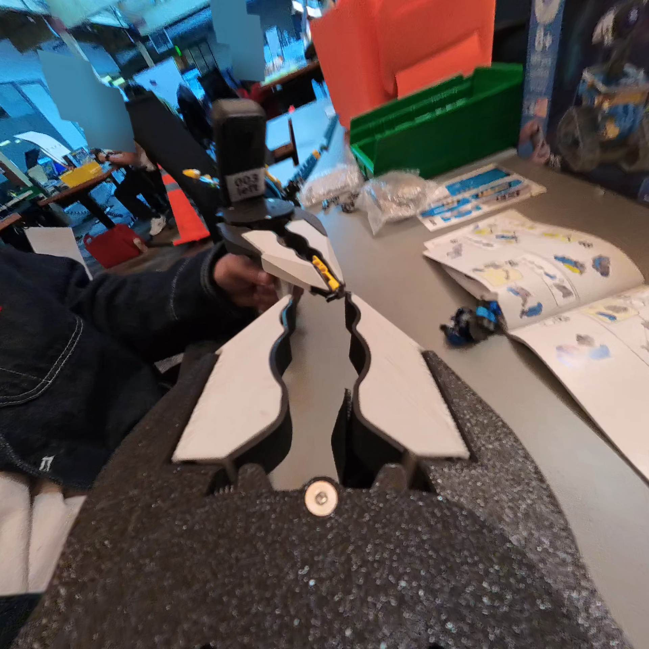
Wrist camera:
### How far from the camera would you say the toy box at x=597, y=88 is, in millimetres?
~313 mm

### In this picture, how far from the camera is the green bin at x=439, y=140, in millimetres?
~472 mm

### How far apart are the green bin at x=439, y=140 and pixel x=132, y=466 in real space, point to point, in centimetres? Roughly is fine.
~59 cm

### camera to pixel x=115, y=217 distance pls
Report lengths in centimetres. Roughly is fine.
~357 cm

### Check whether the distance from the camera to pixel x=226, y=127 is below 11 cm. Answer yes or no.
no

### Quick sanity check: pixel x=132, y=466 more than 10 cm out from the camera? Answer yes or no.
no

